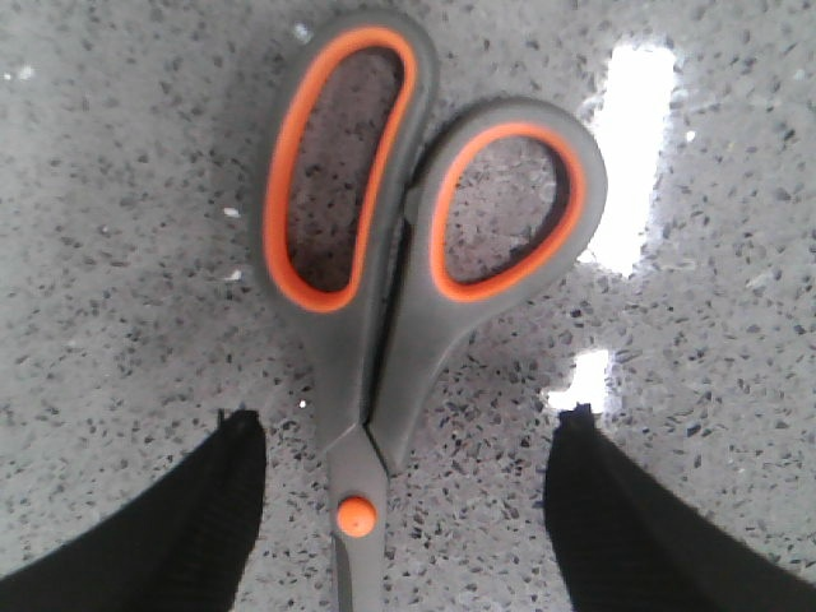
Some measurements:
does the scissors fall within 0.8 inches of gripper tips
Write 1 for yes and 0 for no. 0
